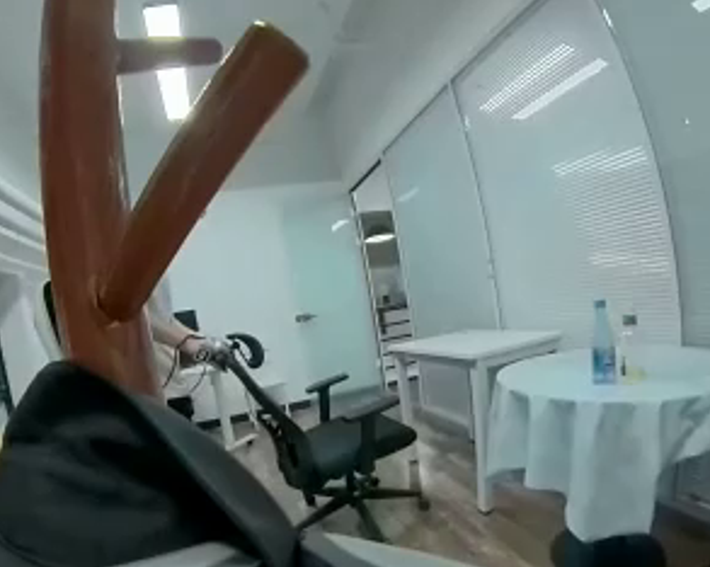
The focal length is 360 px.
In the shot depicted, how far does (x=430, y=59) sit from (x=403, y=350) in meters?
2.111

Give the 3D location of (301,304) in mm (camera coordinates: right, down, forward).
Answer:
(-600, 226, 4125)

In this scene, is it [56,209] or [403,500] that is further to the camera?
[403,500]

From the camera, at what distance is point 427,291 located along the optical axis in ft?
10.177

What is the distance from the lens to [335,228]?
441.9cm

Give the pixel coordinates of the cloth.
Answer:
(115, 473)

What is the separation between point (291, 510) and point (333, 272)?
9.602ft

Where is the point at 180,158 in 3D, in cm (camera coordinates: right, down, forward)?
(-4.4, -3.4, 8.8)

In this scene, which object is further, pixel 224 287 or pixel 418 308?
pixel 224 287

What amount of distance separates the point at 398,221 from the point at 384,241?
3.781ft

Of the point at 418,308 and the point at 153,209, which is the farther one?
the point at 418,308

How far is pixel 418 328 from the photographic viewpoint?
331.7 cm

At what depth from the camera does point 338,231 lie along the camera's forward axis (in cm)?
442.5

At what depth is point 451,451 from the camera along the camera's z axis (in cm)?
232.0

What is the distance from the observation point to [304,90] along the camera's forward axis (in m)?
3.971

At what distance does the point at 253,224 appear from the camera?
4.044m

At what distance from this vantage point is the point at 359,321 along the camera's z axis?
14.368 feet

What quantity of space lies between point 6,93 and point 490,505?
4.484 metres
